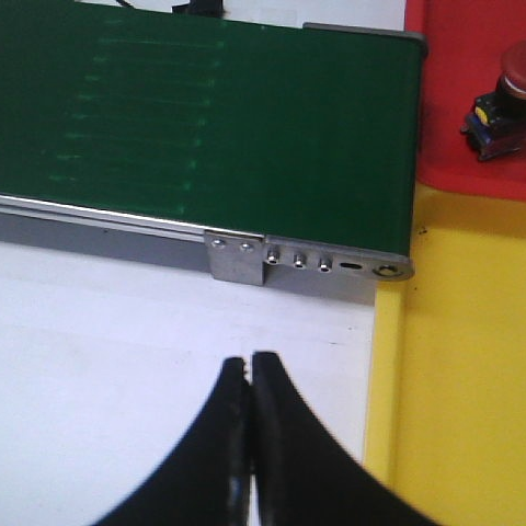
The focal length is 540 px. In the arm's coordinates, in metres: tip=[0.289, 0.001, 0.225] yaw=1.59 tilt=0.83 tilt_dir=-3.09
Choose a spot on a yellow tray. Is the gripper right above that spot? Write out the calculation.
Yellow tray: at (484, 432)
Where the gripper would land: (274, 477)
Error right in the image: about 0.119 m
Error up in the image: about 0.022 m
Image right, in the arm's axes = (cos(yaw), sin(yaw)) = (cos(1.59), sin(1.59)) = (-0.019, 1.000)
Image up, in the arm's axes = (-sin(yaw), cos(yaw)) = (-1.000, -0.019)
Move = error right * image right + error up * image up = 0.119 * (-0.019, 1.000) + 0.022 * (-1.000, -0.019) = (-0.024, 0.119) m
New position = tip + move = (0.289, 0.001) + (-0.024, 0.119) = (0.265, 0.120) m
Length of the move = sqrt((-0.024)^2 + 0.119^2) = 0.121 m
Lined up (within 0.02 m)? 0.121 >= 0.02, so no
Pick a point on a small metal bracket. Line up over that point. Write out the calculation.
Small metal bracket: at (236, 254)
Where the gripper would land: (274, 477)
Error right in the image: about -0.017 m
Error up in the image: about 0.112 m
Image right, in the arm's axes = (cos(yaw), sin(yaw)) = (cos(1.59), sin(1.59)) = (-0.019, 1.000)
Image up, in the arm's axes = (-sin(yaw), cos(yaw)) = (-1.000, -0.019)
Move = error right * image right + error up * image up = -0.017 * (-0.019, 1.000) + 0.112 * (-1.000, -0.019) = (-0.112, -0.019) m
New position = tip + move = (0.289, 0.001) + (-0.112, -0.019) = (0.177, -0.018) m
Length of the move = sqrt((-0.112)^2 + (-0.019)^2) = 0.114 m
Lined up before the move (within 0.02 m)? 0.114 >= 0.02, so no
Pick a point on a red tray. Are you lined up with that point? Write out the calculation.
Red tray: at (470, 32)
Where the gripper would land: (274, 477)
Error right in the image: about 0.165 m
Error up in the image: about 0.320 m
Image right, in the arm's axes = (cos(yaw), sin(yaw)) = (cos(1.59), sin(1.59)) = (-0.019, 1.000)
Image up, in the arm's axes = (-sin(yaw), cos(yaw)) = (-1.000, -0.019)
Move = error right * image right + error up * image up = 0.165 * (-0.019, 1.000) + 0.320 * (-1.000, -0.019) = (-0.323, 0.159) m
New position = tip + move = (0.289, 0.001) + (-0.323, 0.159) = (-0.034, 0.160) m
Length of the move = sqrt((-0.323)^2 + 0.159^2) = 0.360 m
Lined up (within 0.02 m)? 0.360 >= 0.02, so no
